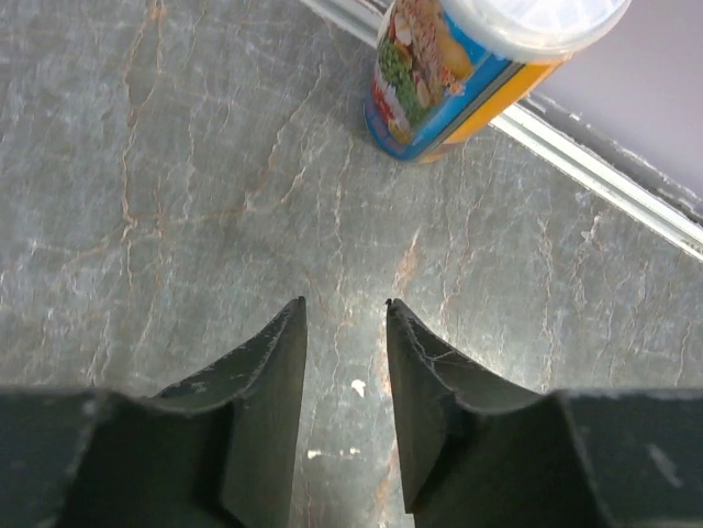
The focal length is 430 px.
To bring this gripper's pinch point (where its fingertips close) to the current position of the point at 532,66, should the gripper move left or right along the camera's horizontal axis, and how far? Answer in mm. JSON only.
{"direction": "right", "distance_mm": 60}

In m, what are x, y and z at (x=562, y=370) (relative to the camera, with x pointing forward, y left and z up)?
(0.276, -0.137, -0.068)

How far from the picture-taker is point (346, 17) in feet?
0.885

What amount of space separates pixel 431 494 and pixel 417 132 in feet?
0.560

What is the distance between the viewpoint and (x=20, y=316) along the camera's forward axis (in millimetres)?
235

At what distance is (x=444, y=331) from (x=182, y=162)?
0.186 metres

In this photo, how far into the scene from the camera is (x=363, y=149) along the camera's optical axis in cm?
26.2

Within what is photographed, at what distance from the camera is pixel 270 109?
0.837ft

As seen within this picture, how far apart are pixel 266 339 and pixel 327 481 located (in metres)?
0.186

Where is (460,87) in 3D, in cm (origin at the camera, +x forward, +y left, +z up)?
(15.8, -4.0, 6.6)

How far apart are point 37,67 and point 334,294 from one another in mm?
211

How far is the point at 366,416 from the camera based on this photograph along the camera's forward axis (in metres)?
0.259

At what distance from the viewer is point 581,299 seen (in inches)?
10.96

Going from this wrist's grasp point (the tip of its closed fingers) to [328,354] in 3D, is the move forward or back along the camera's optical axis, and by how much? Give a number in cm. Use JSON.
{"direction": "forward", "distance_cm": 10.7}

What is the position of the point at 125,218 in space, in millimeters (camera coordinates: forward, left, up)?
(243, 129, 27)

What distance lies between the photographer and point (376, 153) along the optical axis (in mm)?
263

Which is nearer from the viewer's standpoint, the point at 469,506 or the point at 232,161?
the point at 469,506

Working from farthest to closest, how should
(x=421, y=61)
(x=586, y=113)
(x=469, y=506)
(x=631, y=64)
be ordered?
1. (x=586, y=113)
2. (x=631, y=64)
3. (x=421, y=61)
4. (x=469, y=506)

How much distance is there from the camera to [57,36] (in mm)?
241

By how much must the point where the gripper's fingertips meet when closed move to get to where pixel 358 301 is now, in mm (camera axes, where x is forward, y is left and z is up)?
(110, -6, -5)

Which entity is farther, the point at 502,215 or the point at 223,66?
the point at 502,215

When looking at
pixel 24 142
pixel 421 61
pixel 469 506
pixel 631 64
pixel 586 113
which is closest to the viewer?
pixel 469 506

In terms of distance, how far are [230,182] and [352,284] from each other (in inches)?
3.70

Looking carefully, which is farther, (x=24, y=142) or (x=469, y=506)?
(x=24, y=142)

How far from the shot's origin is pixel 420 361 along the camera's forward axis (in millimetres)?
92

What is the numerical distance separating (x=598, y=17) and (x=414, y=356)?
0.381ft

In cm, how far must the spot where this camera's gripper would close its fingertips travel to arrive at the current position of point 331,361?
11.5
